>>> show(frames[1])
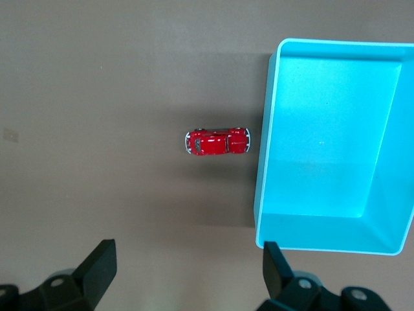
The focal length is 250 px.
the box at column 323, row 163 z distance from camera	47 cm
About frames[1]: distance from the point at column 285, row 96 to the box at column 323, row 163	15 cm
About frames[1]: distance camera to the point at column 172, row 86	44 cm
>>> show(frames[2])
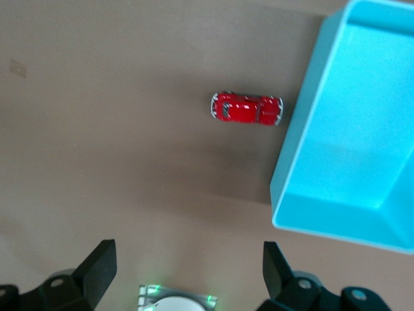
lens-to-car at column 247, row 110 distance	39 cm
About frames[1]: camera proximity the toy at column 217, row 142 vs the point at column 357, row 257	the toy at column 217, row 142
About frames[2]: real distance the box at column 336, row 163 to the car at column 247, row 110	20 cm
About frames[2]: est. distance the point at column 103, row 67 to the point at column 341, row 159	45 cm
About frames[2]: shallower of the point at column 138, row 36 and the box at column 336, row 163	the point at column 138, row 36
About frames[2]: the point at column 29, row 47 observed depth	41 cm
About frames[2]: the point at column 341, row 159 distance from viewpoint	45 cm
